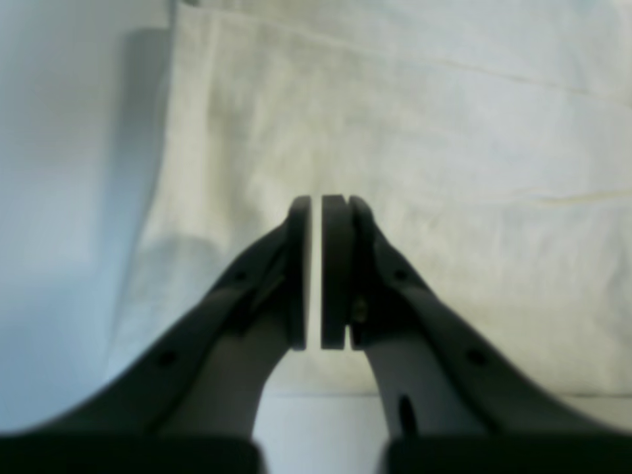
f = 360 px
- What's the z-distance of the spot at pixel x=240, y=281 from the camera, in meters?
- The camera is 0.084 m from the spot at pixel x=240, y=281.
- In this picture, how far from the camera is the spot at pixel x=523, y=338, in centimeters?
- It's 17.3 cm away.
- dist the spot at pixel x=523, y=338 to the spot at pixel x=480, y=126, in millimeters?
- About 113 mm.
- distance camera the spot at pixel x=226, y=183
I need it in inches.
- About 6.4 in.
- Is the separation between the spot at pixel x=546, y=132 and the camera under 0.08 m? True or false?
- False.
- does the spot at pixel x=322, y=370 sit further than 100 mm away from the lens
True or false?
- True.
